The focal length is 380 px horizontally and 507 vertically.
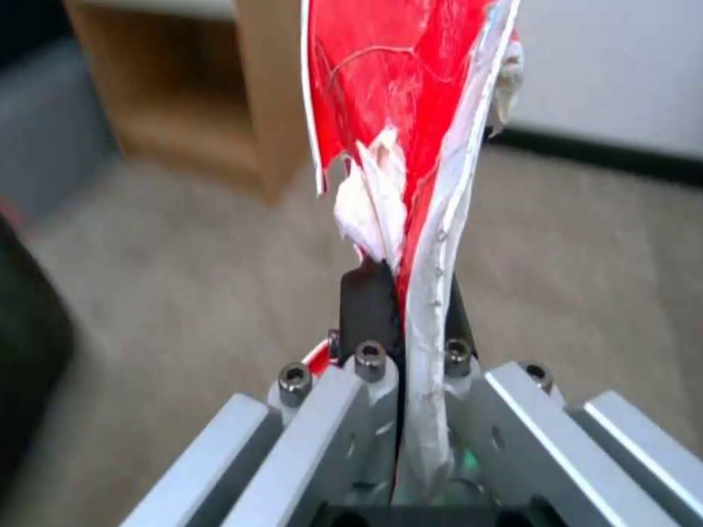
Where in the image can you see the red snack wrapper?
(399, 109)

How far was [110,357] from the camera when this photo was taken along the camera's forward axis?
530 millimetres

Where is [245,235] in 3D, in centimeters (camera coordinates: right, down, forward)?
(-19.3, -3.8, 67.9)

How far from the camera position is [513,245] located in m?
0.653

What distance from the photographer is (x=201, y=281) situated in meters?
0.612

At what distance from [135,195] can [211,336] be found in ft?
1.170

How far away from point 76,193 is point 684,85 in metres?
1.182

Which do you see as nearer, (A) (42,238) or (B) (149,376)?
(B) (149,376)

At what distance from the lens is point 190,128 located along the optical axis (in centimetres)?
78.1

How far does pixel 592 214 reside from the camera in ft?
2.295

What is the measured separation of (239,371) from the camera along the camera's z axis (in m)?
0.514

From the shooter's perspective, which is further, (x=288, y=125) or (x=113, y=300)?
(x=288, y=125)

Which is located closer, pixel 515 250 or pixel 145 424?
pixel 145 424

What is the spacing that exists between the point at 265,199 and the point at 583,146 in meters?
0.670

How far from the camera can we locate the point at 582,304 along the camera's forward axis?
0.573 metres

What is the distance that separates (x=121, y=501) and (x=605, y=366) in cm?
62.5

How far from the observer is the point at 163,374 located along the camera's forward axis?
0.512 m

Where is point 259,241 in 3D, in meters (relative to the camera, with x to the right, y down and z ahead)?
(-0.167, -0.030, 0.670)
